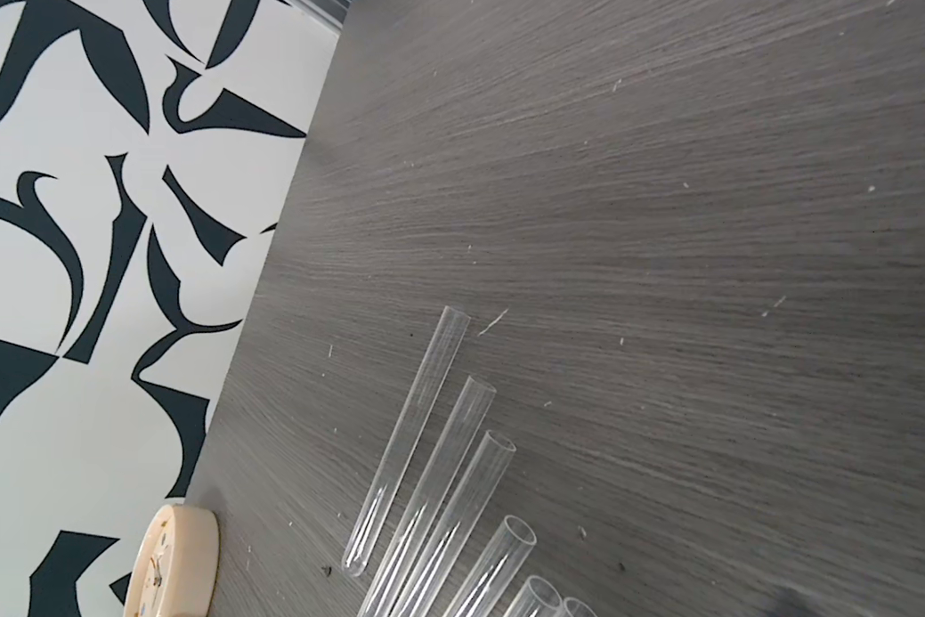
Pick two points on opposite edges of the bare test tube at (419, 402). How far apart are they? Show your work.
Actual size ≈ 16.2 cm
Endpoints: (347, 574), (459, 309)
Size in pixels = √((459 - 347)² + (574 - 309)²) = 288 px
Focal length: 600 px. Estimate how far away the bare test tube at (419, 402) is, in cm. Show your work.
Depth = focal length × actual size / size in pixels = 600 × 16.2 / 288 = 33.8 cm
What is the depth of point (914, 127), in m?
0.181
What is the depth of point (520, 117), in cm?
36.0
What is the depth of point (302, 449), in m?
0.463
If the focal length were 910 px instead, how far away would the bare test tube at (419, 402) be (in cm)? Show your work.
Depth = focal length × actual size / size in pixels = 910 × 16.2 / 288 = 51.2 cm
